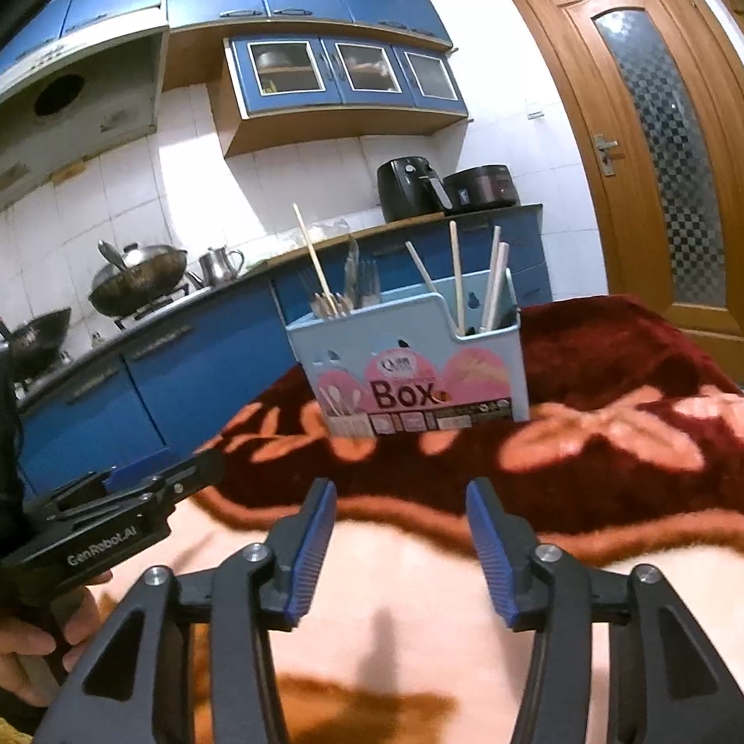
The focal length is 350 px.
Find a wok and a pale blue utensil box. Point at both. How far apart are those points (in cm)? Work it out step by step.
Wok: pixel (139, 274), depth ≈ 63.8 cm
Pale blue utensil box: pixel (387, 368), depth ≈ 26.8 cm
Gap across the image ≈ 67.7 cm
Depth gap = 63.8 − 26.8 = 37.0 cm
Distance = √(gap across the image² + depth gap²) = √(67.7² + 37.0²) = 77.2 cm
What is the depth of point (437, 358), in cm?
25.4
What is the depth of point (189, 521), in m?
0.254
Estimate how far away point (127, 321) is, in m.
0.754
